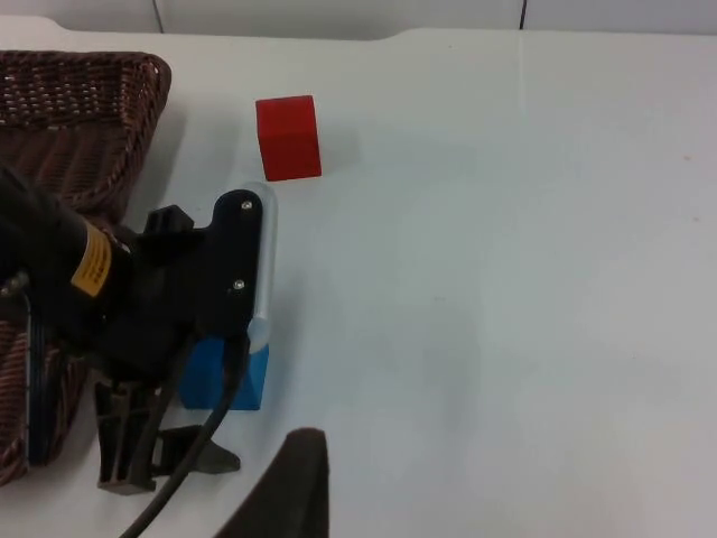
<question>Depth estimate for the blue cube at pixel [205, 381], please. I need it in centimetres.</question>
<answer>around 41.3 cm</answer>
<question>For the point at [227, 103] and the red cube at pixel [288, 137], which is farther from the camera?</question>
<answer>the point at [227, 103]</answer>
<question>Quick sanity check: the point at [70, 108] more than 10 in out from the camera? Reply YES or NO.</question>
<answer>YES</answer>
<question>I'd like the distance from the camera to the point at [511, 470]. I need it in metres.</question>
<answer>around 0.406 m</answer>
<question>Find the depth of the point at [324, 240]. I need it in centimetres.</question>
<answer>around 53.6 cm</answer>
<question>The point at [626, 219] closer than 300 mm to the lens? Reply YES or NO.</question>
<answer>NO</answer>
